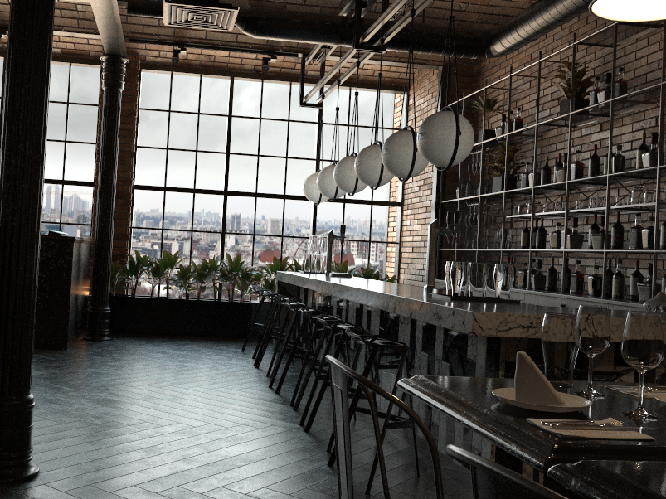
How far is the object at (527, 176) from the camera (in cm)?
710.8
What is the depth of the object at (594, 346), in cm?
201.9
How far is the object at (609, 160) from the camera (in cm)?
584.4
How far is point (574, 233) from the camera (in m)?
6.141
